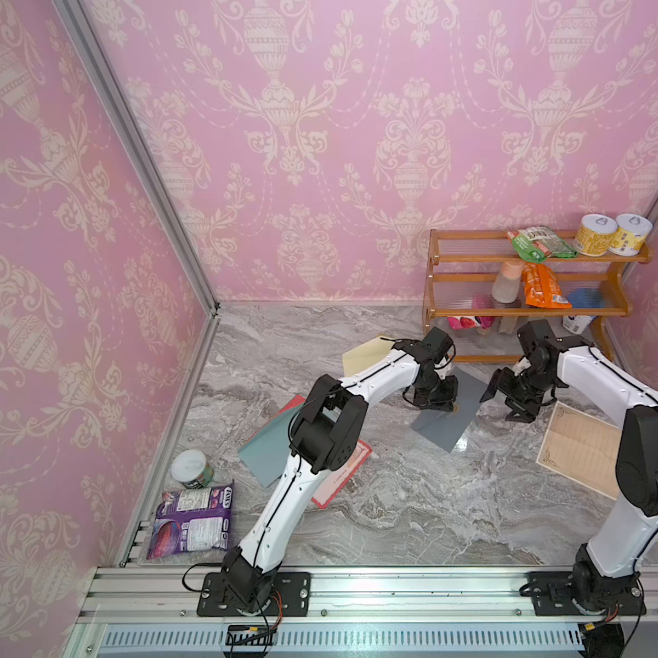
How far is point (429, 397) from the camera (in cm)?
90.1
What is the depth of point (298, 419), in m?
0.645
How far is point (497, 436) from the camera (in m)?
0.960
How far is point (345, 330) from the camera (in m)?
1.170
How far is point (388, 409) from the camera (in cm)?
100.8
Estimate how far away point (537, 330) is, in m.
0.780
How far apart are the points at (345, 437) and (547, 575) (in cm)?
49.6
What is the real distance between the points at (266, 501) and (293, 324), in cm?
50.2
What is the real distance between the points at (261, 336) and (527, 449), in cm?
75.6
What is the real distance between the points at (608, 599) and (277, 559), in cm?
56.1
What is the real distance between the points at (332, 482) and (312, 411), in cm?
31.9
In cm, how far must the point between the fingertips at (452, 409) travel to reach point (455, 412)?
1.2
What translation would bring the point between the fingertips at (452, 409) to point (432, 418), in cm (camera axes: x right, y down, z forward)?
-5.0, 1.8, -1.1
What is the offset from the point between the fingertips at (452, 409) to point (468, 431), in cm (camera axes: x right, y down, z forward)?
3.4, 4.6, -2.9
